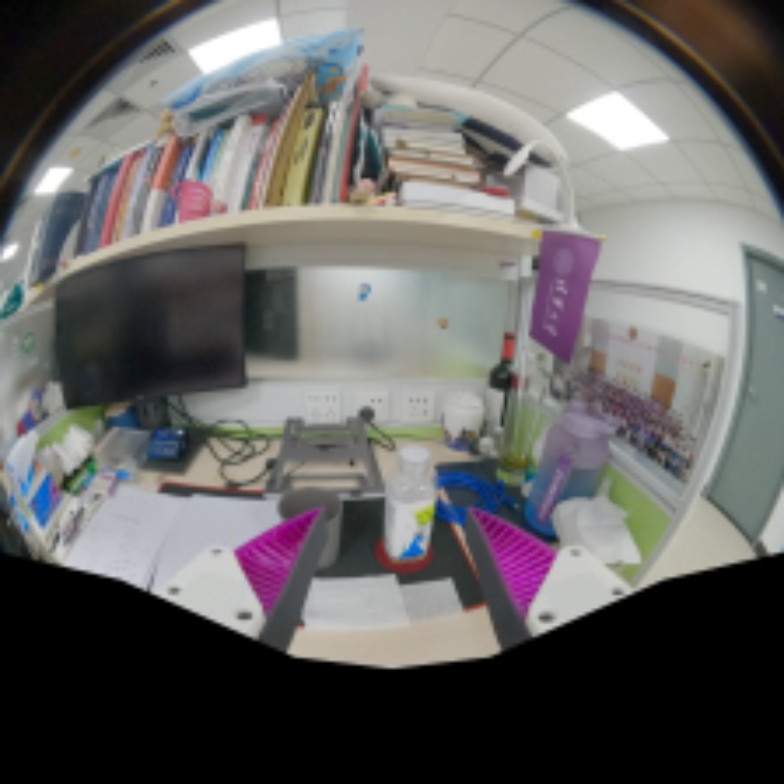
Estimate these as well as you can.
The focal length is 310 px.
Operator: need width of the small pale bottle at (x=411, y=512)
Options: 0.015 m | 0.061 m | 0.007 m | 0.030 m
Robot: 0.061 m
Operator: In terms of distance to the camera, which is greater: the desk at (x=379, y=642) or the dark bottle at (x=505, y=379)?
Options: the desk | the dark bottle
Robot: the dark bottle
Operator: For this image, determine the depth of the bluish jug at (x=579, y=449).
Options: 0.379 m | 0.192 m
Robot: 0.379 m
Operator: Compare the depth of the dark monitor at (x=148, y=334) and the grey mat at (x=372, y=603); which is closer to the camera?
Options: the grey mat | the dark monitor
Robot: the grey mat
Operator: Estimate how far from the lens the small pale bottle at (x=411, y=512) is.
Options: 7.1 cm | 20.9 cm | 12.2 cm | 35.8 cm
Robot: 35.8 cm
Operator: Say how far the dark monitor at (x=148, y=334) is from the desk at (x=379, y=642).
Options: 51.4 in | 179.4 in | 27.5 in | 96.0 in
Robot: 27.5 in
